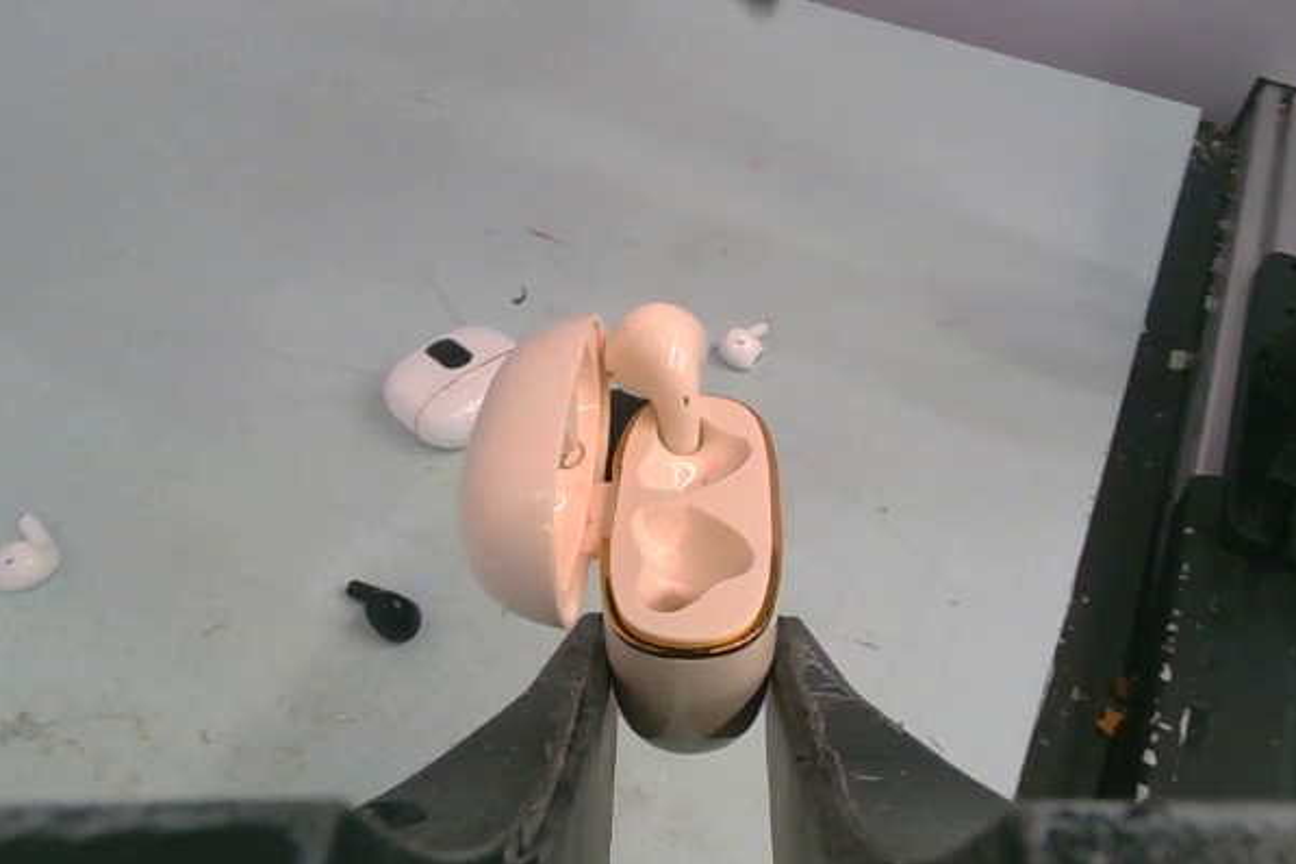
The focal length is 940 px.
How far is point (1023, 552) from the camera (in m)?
0.336
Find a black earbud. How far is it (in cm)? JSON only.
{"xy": [394, 613], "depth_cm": 28.8}
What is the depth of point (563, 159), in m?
0.475
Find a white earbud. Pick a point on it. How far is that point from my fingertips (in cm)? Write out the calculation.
Where the fingertips would meet: pixel (700, 634), depth ≈ 14.9 cm
White earbud: pixel (22, 565), depth ≈ 29.1 cm
Ahead = object depth − fingertip depth = 29.1 − 14.9 = 14.2 cm
Right of the fingertips ≈ -21.6 cm
Down from the fingertips ≈ -0.4 cm
Distance = √(ahead² + right² + down²) = √(14.2² + (-21.6)² + (-0.4)²) = 25.9 cm
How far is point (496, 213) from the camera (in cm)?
44.2
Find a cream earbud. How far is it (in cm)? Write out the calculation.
Pixel: (654, 341)
Opposite edges: (610, 376), (701, 380)
Size in the image = √((701 − 610)² + (380 − 376)²) = 91 px
True size ≈ 1.3 cm
Distance = focal length × true size ÷ size in the image = 940 × 1.3 ÷ 91 = 13.4 cm
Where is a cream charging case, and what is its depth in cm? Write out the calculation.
Pixel: (674, 522)
Opposite edges: (493, 383), (774, 646)
Size in the image = √((774 − 493)² + (646 − 383)²) = 385 px
True size ≈ 4.8 cm
Distance = focal length × true size ÷ size in the image = 940 × 4.8 ÷ 385 = 11.7 cm
